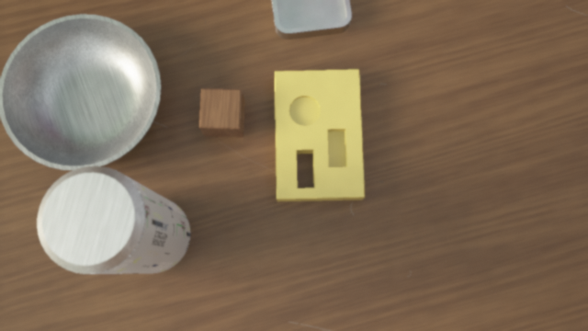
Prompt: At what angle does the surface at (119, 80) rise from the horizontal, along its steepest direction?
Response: 0°

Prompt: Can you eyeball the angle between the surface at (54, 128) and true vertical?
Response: 65°

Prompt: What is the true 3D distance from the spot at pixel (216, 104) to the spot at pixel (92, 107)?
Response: 98 millimeters

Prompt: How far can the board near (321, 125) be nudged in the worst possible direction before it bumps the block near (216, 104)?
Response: 23 millimeters

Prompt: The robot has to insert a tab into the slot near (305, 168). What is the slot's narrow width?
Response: 12 millimeters

